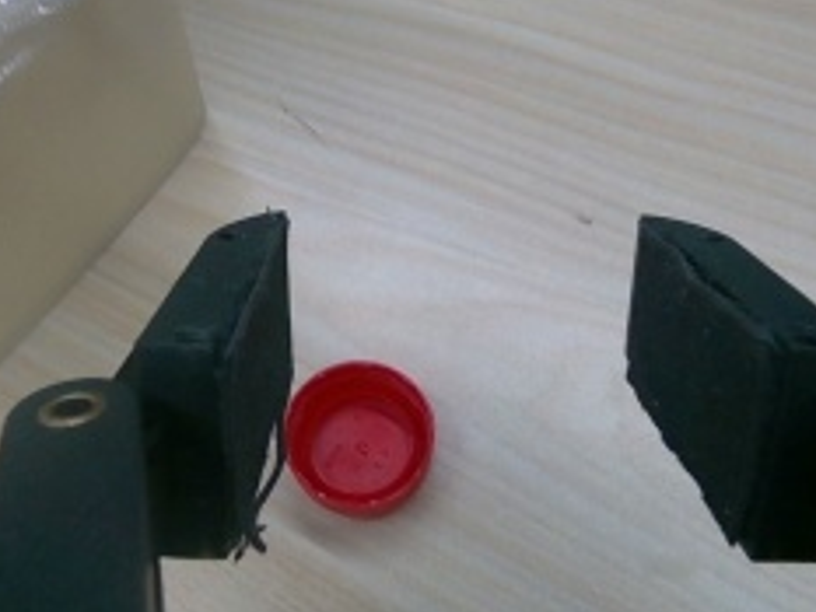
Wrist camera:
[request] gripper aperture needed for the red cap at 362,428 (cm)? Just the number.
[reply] 3.1
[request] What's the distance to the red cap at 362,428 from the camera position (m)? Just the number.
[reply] 0.174
